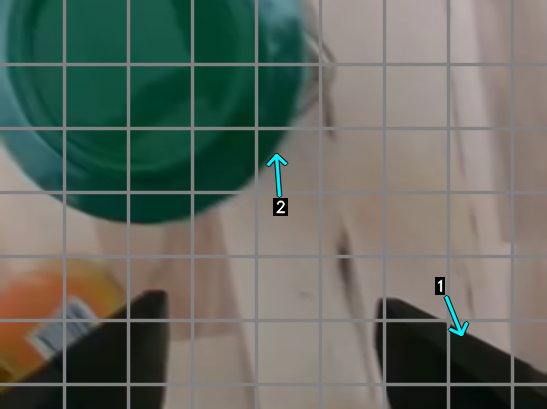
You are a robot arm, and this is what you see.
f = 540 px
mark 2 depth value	17.7 cm.
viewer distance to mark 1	9.0 cm.
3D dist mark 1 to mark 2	9.9 cm.
